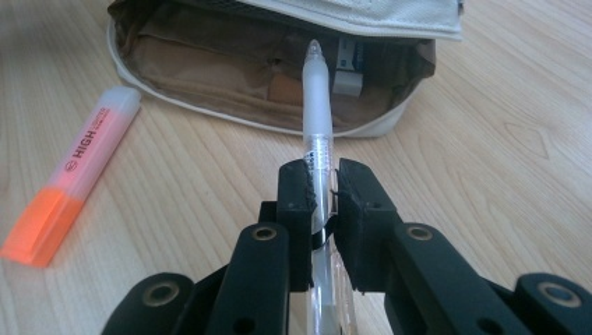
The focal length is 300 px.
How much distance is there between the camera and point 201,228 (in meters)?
0.173

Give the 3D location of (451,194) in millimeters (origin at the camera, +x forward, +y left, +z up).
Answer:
(172, -89, -16)

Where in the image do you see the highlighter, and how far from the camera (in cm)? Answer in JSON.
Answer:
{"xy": [69, 189], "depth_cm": 17.6}

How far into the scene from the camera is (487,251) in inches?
6.20

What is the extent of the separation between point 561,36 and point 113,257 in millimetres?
330

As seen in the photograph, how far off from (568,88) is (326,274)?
0.220 metres

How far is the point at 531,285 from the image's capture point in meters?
0.054

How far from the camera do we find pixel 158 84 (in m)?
0.212

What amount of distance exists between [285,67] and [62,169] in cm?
15.3

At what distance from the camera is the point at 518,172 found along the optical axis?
17.5 cm

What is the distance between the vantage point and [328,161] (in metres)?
0.096

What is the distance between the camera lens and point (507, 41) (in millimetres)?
218

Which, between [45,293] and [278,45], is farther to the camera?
[278,45]

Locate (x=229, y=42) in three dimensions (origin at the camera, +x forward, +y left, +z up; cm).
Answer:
(22.3, 4.8, 9.2)

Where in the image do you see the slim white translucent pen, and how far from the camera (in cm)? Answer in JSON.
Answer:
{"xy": [316, 105], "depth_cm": 10.6}

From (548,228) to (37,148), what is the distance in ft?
1.045

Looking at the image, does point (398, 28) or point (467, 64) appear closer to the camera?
point (398, 28)

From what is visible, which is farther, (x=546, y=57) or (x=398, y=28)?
(x=546, y=57)

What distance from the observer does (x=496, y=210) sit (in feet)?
0.547
